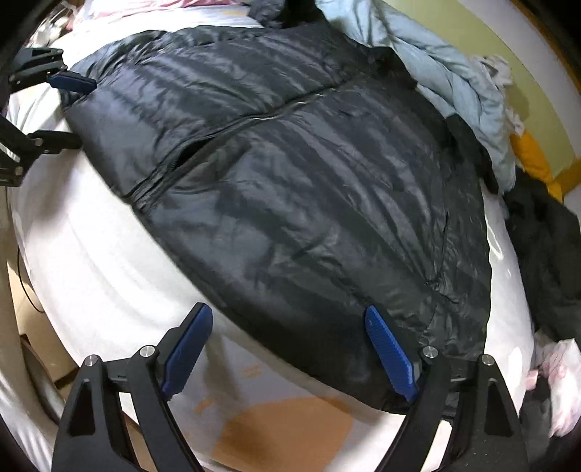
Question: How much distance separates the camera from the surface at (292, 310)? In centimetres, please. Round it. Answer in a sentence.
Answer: Relative to the camera, the surface at (292, 310) sits at a depth of 12 cm.

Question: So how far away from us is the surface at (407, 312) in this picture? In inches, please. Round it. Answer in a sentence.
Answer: In camera coordinates, the surface at (407, 312) has a depth of 5 in.

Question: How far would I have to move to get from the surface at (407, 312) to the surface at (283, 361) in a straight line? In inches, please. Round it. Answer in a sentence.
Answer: The straight-line distance between the surface at (407, 312) and the surface at (283, 361) is 4 in.

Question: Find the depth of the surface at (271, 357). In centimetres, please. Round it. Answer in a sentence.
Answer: The range from the camera to the surface at (271, 357) is 10 cm.

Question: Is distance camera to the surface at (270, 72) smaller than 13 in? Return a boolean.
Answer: true

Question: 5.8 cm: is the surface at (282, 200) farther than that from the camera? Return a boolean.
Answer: true

